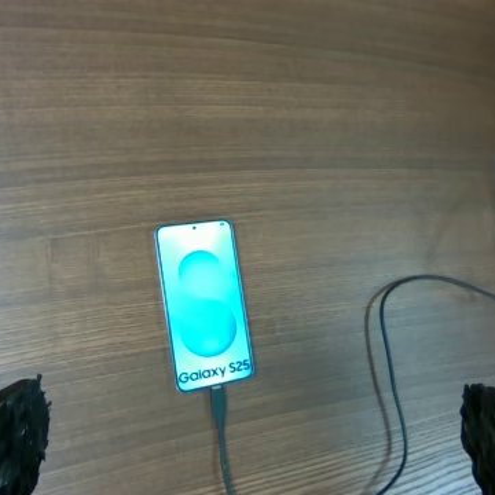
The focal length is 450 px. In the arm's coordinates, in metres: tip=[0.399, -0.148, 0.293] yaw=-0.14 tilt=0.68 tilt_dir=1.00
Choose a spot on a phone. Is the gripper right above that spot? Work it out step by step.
Phone: pixel (200, 274)
Spot straight below the gripper: (146, 340)
Gap right in the picture: about 0.042 m
Gap up in the picture: about 0.058 m
Picture right, in the arm's axes = (cos(yaw), sin(yaw)) = (cos(-0.14), sin(-0.14)) = (0.990, -0.140)
Picture up, in the arm's axes = (-sin(yaw), cos(yaw)) = (0.140, 0.990)
Move = gap right * picture right + gap up * picture up = 0.042 * (0.990, -0.140) + 0.058 * (0.140, 0.990) = (0.050, 0.052) m
Goal = tip + move = (0.399, -0.148) + (0.050, 0.052) = (0.449, -0.096) m
Distance to move = sqrt(0.050^2 + 0.052^2) = 0.072 m
Lined up (within 0.02 m)? 0.072 >= 0.02, so no
